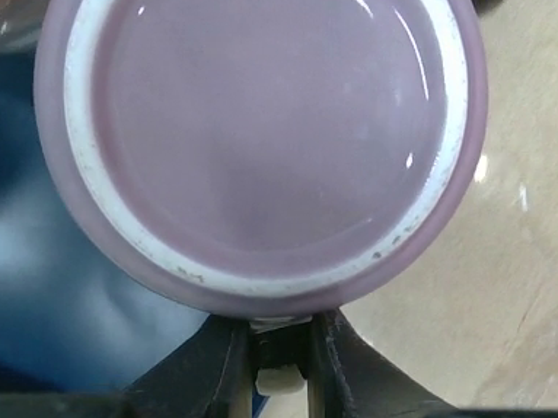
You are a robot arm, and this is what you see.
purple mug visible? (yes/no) yes
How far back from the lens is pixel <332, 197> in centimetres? I'd estimate 10.3 cm.
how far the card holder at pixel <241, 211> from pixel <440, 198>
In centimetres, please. I can't find the card holder in this picture.
